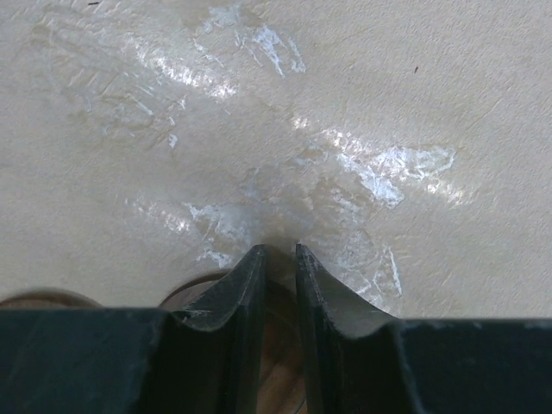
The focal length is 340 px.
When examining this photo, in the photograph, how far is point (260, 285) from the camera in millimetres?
110

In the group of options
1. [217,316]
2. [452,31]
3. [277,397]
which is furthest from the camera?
[277,397]

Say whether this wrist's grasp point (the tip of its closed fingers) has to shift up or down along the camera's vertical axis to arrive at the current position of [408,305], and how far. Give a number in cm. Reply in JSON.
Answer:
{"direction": "down", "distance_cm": 2.5}

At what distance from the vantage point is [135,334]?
0.033 metres

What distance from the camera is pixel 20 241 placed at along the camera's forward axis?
15.5 cm

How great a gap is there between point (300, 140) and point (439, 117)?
5.9 cm

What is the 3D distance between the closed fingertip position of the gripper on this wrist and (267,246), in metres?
0.007

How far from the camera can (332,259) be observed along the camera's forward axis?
0.152m

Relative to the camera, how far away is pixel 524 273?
0.151 m

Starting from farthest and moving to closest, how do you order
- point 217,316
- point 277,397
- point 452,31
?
point 277,397 → point 452,31 → point 217,316

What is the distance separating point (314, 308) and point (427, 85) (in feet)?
0.356

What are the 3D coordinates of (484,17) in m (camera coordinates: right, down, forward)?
(0.081, -0.078, 0.135)

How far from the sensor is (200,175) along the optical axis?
148 mm

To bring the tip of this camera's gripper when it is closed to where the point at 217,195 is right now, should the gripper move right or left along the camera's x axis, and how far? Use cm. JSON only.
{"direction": "left", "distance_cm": 2.7}

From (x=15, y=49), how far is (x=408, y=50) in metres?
0.164

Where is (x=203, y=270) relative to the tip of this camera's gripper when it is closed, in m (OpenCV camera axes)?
(-0.035, 0.009, 0.005)

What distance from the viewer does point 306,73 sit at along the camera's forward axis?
0.140 meters

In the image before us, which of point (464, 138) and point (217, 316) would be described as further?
point (464, 138)

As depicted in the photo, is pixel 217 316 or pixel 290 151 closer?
pixel 217 316

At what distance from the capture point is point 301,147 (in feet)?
0.476

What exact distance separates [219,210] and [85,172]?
62 mm

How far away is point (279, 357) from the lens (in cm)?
15.8

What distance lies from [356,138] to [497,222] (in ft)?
0.237

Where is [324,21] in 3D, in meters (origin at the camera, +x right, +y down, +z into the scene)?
(0.017, -0.077, 0.137)

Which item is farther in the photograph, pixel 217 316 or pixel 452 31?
pixel 452 31

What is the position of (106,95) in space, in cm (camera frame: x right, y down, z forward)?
(-7.5, -5.0, 14.4)

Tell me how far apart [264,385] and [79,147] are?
0.451 feet
